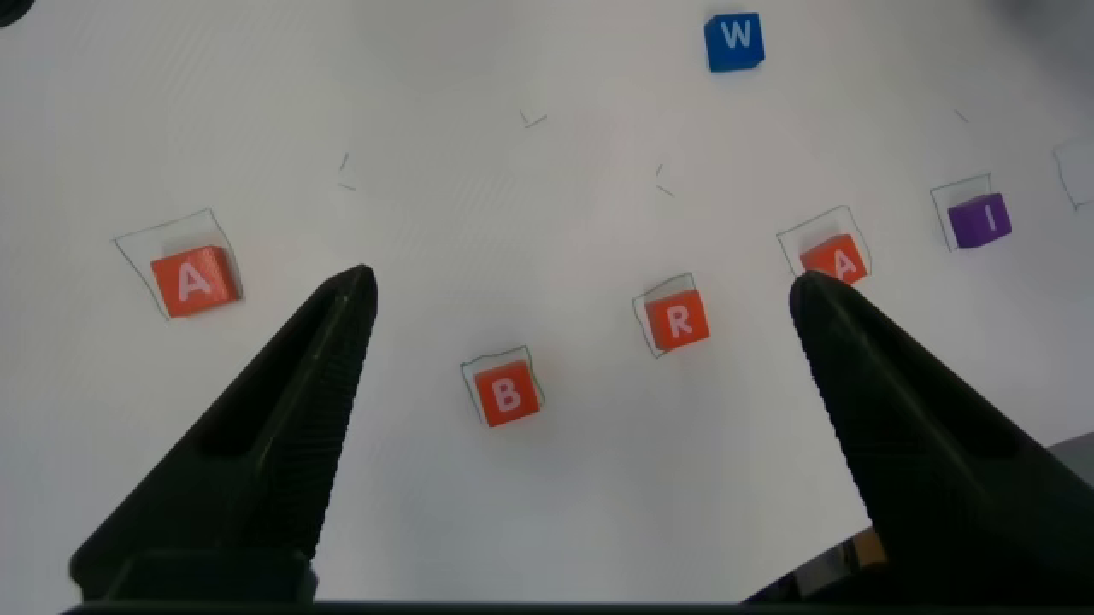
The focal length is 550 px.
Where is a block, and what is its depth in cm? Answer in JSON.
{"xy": [192, 274], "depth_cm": 27.4}
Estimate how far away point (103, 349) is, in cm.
28.1
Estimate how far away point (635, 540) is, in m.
0.334
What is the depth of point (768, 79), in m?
0.353
